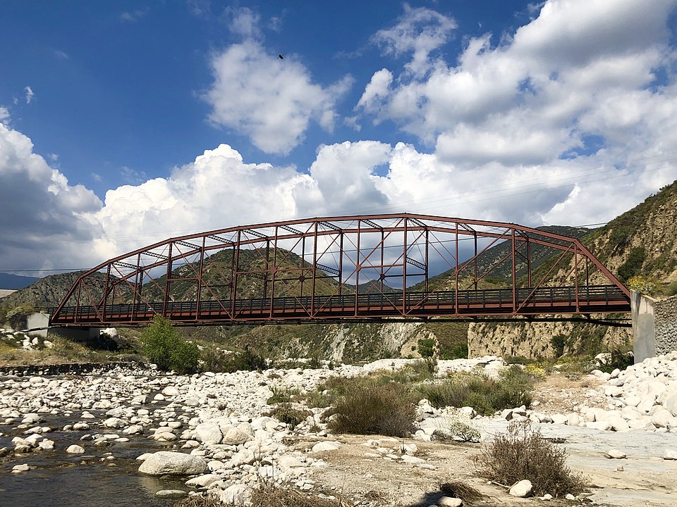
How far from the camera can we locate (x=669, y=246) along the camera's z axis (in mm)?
49344

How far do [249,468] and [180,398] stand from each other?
17487 millimetres

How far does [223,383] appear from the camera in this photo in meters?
33.6

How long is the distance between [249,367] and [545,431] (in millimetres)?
37202

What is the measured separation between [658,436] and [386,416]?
7109 millimetres

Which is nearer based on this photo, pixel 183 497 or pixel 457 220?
pixel 183 497

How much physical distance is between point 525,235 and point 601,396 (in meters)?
27.6

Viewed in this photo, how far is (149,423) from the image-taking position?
1744cm

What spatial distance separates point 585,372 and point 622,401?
10620 millimetres

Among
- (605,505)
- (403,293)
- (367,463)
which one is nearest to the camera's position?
(605,505)

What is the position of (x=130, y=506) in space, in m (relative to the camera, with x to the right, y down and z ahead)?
(-3.60, 4.38, 8.19)

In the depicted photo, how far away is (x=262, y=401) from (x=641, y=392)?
16149mm

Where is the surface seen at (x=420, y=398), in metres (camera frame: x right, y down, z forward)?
(3.38, 5.96, 19.47)

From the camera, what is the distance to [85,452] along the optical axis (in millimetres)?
12469

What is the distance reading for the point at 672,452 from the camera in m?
9.98

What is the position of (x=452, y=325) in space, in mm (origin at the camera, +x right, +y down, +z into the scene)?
(19116, 12132, 79500)

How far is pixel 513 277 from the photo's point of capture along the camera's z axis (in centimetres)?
3900

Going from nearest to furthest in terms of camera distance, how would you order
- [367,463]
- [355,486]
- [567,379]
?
[355,486] → [367,463] → [567,379]

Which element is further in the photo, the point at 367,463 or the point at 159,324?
the point at 159,324

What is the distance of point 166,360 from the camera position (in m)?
42.5

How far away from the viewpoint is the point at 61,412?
19.5 metres

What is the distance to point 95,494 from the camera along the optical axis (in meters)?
8.94

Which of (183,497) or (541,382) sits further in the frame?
(541,382)
